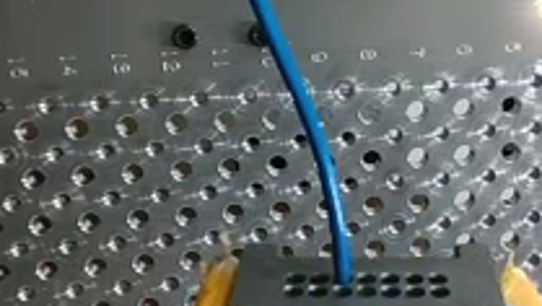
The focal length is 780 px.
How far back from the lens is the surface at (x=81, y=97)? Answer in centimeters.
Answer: 32.8 cm.
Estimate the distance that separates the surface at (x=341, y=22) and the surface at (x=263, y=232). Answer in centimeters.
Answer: 9.6 cm.
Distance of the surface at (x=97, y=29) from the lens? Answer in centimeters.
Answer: 32.2 cm.
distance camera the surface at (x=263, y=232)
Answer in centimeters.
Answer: 34.1 cm.
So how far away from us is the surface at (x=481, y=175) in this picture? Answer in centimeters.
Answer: 33.1 cm.
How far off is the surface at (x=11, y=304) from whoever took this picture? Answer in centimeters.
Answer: 34.9 cm.
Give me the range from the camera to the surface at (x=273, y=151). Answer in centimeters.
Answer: 33.0 cm.
